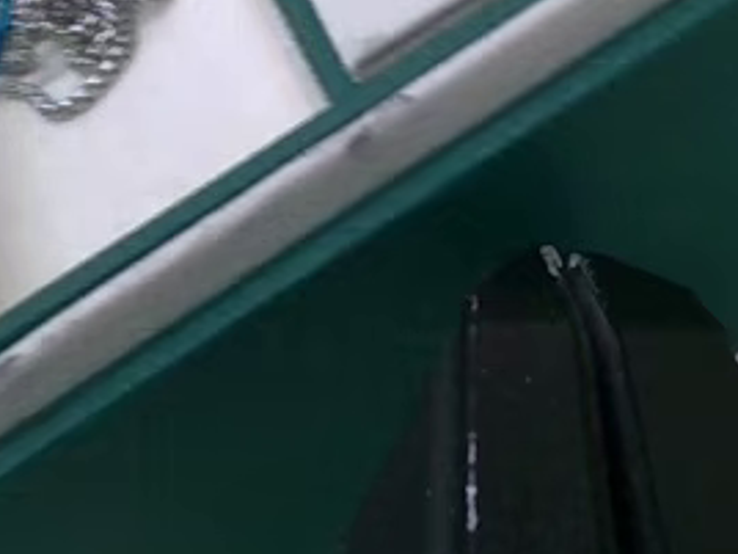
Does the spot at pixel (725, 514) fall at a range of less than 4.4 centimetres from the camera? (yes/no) no
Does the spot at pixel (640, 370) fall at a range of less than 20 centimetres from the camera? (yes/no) yes
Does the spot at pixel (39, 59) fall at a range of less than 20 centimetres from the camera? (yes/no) yes
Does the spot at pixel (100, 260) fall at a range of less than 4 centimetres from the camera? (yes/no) no
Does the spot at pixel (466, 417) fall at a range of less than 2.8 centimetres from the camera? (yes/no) no
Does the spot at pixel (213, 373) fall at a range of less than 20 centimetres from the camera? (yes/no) yes
